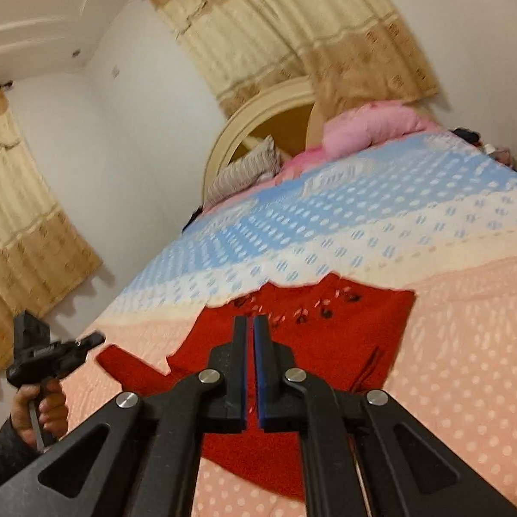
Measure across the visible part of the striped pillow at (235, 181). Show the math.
True size ≈ 68.5 cm
Opposite edges: (203, 205), (278, 151)
Size in pixels = √((278 - 203)² + (205 - 151)²) = 92 px
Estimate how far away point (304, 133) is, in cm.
167.7
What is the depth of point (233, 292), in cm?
63.8
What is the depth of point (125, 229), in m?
2.156
